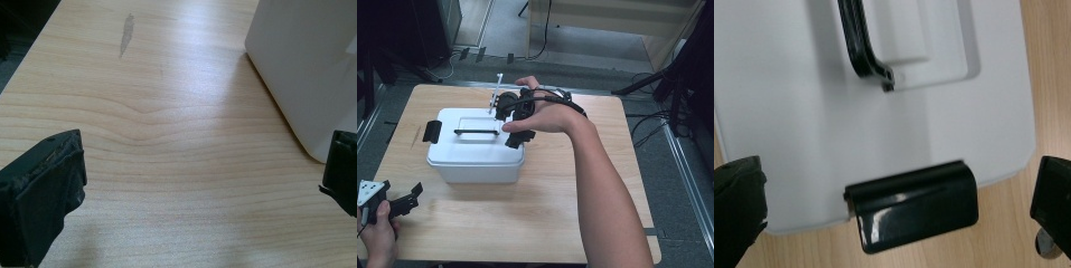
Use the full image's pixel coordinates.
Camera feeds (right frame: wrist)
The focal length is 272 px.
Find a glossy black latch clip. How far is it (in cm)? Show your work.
Location: (913, 204)
Edge pixels: (856, 221), (976, 191)
Span in pixels = √((976 − 856)² + (221 − 191)²) = 124 px
True span ≈ 6.6 cm
Distance from the camera = focal length × true span / span in pixels = 272 × 6.6 / 124 = 14.5 cm
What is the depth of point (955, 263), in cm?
31.6
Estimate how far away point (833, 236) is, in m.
0.28
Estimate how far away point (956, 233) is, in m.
0.31
